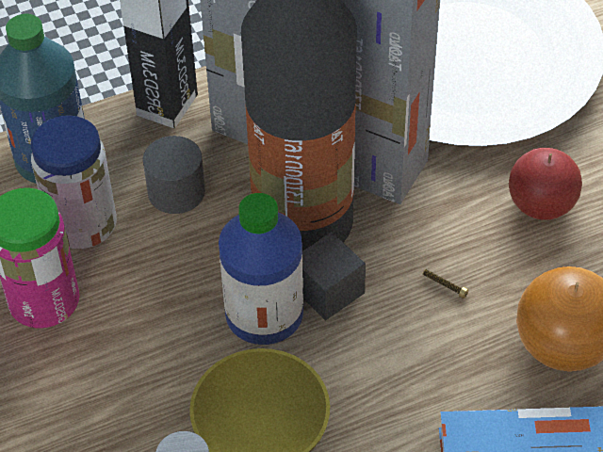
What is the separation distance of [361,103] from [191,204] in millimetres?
183

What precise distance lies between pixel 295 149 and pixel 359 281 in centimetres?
13.8

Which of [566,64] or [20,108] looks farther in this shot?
[566,64]

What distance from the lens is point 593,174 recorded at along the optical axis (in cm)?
136.4

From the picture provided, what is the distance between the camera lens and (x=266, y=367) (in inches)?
48.29

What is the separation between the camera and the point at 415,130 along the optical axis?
1299 millimetres

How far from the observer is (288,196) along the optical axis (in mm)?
1245

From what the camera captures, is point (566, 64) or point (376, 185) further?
point (566, 64)

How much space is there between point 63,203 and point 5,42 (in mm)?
1227

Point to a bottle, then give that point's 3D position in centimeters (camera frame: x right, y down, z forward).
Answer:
(34,86), at (-22.3, -11.7, 127.2)

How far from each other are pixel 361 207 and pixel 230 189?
0.388 feet

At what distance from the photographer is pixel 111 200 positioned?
1303mm

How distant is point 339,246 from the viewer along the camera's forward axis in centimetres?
126.5

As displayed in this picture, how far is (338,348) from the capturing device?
125.4cm

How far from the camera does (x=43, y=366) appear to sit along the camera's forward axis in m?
1.248

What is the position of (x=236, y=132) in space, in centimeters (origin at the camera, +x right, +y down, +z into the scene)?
(-5.9, -8.5, 138.5)

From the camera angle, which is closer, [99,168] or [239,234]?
[239,234]

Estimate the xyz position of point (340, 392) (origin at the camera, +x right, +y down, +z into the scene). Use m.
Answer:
(0.032, 0.134, 1.229)

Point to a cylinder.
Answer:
(174,174)
